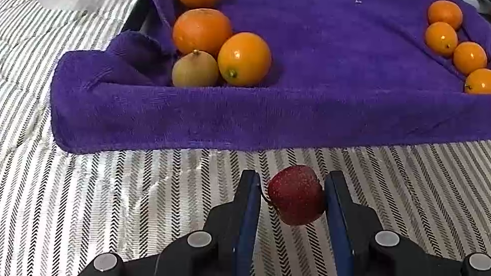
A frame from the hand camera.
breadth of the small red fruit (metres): 0.020
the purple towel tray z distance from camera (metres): 0.156
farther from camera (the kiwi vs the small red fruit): kiwi
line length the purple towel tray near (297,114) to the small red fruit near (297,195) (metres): 0.055
